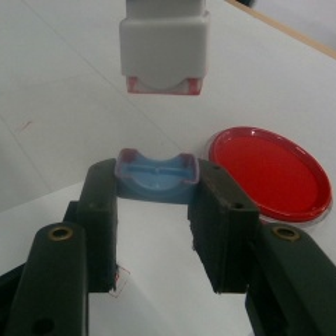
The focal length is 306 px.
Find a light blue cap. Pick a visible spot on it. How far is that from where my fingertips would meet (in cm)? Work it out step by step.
Where the fingertips would meet: pixel (150, 185), depth ≈ 11.2 cm
Light blue cap: pixel (160, 176), depth ≈ 8.4 cm
Forward = object depth − fingertip depth = 8.4 − 11.2 = -2.8 cm
Right of the fingertips ≈ 0.0 cm
Down from the fingertips ≈ -0.4 cm
Total distance = √(forward² + right² + down²) = √((-2.8)² + 0.0² + (-0.4)²) = 2.8 cm
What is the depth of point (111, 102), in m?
0.228
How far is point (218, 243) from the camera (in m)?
0.071
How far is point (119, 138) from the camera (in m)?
0.202
